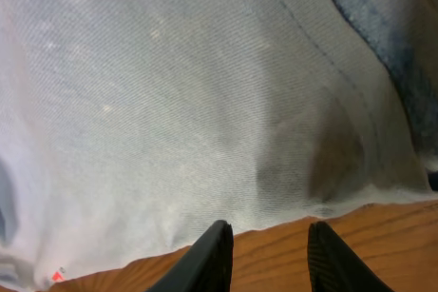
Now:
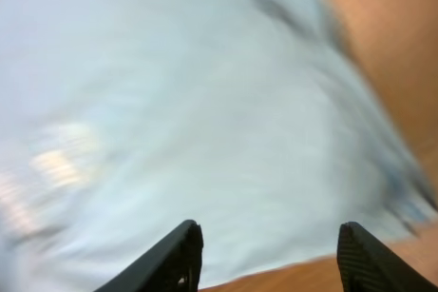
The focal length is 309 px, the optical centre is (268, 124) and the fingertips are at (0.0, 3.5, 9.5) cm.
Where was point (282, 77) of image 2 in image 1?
out of view
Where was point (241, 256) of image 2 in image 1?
[175, 221]
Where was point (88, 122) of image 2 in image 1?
out of view
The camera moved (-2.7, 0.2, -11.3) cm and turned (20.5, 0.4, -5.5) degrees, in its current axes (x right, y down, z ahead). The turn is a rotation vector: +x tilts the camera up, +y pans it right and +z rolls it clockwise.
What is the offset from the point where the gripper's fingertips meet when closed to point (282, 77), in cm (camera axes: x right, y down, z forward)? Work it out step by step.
Same point in image 1: out of view, so can't triangulate
Estimated depth: about 19.5 cm
Right of the camera = (x - centre x) * depth / focal length = (282 - 268) * 19.5 / 309 = 0.9 cm
Down from the camera = (y - centre y) * depth / focal length = (77 - 124) * 19.5 / 309 = -3.0 cm
Offset = (right, down, depth) - fingertips = (0.9, -3.0, 19.5) - (0.0, 3.5, 9.5) = (0.9, -6.5, 10.0) cm
Between the fingers? no
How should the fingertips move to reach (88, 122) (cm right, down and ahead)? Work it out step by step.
Same point in image 1: out of view, so can't triangulate
Estimated depth: about 27.5 cm
Right of the camera = (x - centre x) * depth / focal length = (88 - 268) * 27.5 / 309 = -16.0 cm
Down from the camera = (y - centre y) * depth / focal length = (122 - 124) * 27.5 / 309 = -0.2 cm
Offset = (right, down, depth) - fingertips = (-16.0, -0.2, 27.5) - (0.0, 3.5, 9.5) = (-16.0, -3.7, 18.0) cm
Between the fingers? no
